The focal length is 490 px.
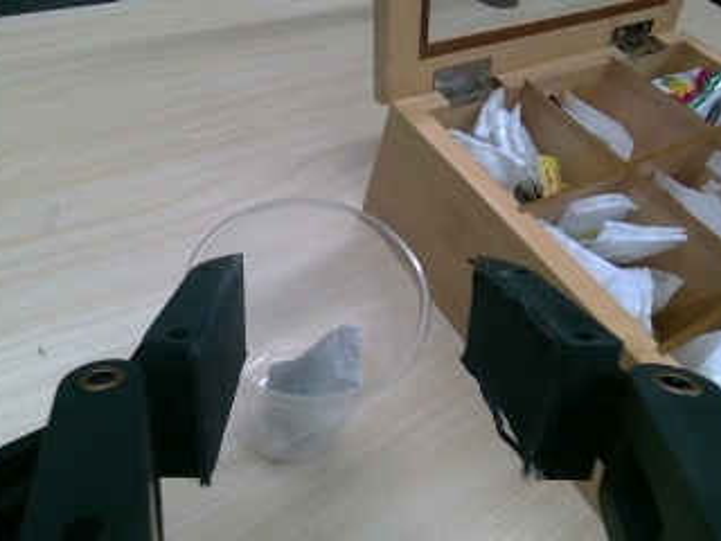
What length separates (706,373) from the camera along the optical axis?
0.626ft

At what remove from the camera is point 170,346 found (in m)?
0.07

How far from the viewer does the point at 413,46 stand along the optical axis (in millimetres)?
227

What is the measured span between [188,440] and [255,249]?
9.5 cm

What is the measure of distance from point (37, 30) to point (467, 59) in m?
0.32

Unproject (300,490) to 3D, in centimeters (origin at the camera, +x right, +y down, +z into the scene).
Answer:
(-2.4, 8.8, 19.3)

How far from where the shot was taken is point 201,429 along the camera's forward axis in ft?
0.24

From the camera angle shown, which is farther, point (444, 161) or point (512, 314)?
point (444, 161)

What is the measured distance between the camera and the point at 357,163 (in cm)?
31.4

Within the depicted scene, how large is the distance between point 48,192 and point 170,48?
16.4 cm

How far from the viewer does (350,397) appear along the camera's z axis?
125 mm

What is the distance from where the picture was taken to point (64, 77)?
317 mm

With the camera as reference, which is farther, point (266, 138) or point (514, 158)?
point (266, 138)

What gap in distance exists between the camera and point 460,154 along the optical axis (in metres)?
0.22

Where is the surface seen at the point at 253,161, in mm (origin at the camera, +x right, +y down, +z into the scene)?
(-67, -68, 299)

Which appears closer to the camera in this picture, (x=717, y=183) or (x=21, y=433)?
(x=21, y=433)

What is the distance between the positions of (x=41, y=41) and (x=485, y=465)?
0.40m
